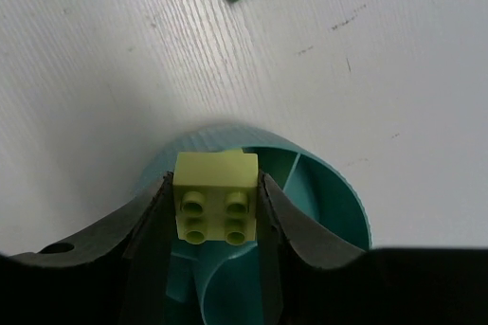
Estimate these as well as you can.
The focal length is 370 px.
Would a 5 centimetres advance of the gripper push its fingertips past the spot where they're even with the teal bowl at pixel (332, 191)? yes
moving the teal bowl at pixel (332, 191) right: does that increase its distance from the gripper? yes
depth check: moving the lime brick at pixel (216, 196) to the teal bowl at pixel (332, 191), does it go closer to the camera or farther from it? farther
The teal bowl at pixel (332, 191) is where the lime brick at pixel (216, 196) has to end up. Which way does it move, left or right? right
